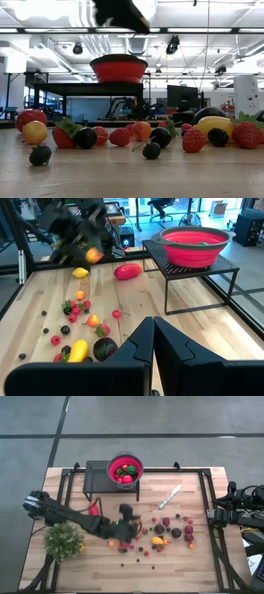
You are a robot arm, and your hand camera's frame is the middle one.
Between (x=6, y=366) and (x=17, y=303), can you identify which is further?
(x=17, y=303)

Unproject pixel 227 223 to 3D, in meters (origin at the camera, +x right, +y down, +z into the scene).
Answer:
(1.970, -1.515, 3.588)

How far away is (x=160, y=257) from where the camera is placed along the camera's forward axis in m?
0.57

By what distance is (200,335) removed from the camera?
46.9 cm

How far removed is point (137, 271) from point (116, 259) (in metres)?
0.20

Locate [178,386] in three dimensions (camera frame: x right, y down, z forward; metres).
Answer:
(0.016, 0.031, 0.062)

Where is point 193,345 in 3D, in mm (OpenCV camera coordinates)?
(24, 19, 68)

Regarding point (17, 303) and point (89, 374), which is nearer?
point (89, 374)

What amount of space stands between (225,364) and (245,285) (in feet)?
8.23

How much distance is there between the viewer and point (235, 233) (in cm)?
321.3

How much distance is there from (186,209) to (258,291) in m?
3.26

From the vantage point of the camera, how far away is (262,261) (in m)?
2.62

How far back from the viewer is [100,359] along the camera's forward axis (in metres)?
0.40

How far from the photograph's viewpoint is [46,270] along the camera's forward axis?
0.86m

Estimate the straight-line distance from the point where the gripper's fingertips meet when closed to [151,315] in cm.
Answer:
44.3

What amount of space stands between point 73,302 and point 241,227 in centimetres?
345.9

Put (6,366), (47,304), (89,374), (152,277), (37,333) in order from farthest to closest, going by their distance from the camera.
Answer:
(152,277)
(47,304)
(37,333)
(6,366)
(89,374)

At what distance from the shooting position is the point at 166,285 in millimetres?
487

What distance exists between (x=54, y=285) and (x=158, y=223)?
4109 mm

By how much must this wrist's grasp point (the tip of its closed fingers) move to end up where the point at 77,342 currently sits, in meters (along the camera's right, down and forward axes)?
(-0.145, 0.091, 0.329)

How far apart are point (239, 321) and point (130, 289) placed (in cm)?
37.8

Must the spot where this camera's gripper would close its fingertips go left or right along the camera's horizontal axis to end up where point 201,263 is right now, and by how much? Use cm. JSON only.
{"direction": "right", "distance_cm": 17.1}

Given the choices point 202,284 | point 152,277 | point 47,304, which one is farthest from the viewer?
point 152,277

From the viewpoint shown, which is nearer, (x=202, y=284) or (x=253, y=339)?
(x=253, y=339)

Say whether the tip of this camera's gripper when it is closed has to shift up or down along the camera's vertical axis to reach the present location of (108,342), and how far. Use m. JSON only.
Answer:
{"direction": "down", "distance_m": 0.085}

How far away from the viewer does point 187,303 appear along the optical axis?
1.924ft

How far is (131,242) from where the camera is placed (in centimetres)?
203.0
